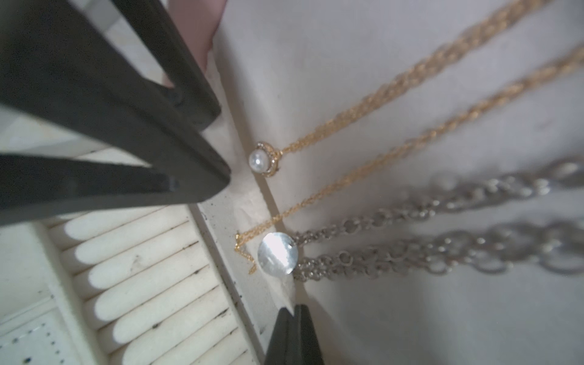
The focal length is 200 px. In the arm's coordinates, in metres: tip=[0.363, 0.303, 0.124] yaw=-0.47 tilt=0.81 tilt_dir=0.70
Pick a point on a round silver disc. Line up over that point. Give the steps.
Round silver disc: at (276, 252)
Spot straight below the gripper: (274, 299)
Offset right in the image ≈ -0.009 m
Offset up in the image ≈ 0.025 m
Image right, in the arm's axes = (cos(yaw), sin(yaw)) = (cos(-0.47), sin(-0.47)) = (0.892, -0.453)
Image up, in the arm's axes = (-sin(yaw), cos(yaw)) = (0.453, 0.892)
Move = offset right × image right + offset up × image up = -0.009 × (0.892, -0.453) + 0.025 × (0.453, 0.892) = (0.003, 0.026) m
Goal = tip + move = (0.363, 0.303) + (0.003, 0.026) = (0.366, 0.329) m
Length of the move = √(0.003² + 0.026²) = 0.026 m
Lined up before moving (within 0.02 m)? 0.026 ≥ 0.02, so no
